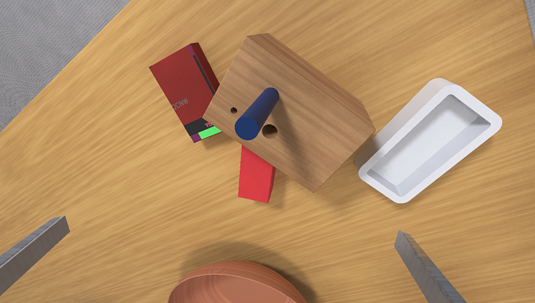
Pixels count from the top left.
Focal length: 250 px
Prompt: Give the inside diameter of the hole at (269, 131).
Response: 1.1 centimetres.

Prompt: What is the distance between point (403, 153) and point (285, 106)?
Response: 12.6 centimetres.

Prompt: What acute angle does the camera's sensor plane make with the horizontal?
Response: 29°.

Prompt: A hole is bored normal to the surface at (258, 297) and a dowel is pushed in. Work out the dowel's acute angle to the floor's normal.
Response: 0°.

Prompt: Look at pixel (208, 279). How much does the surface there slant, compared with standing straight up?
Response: 52°.

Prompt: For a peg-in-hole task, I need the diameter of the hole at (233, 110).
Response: 0.5 centimetres.

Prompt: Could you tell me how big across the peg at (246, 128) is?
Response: 1.1 centimetres.

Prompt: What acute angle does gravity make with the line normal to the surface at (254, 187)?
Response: 0°.

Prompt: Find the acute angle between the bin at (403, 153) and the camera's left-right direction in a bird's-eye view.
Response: 58°.

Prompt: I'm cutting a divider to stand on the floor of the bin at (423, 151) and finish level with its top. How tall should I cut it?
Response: 1.8 centimetres.

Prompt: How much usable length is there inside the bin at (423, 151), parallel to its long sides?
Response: 8.3 centimetres.

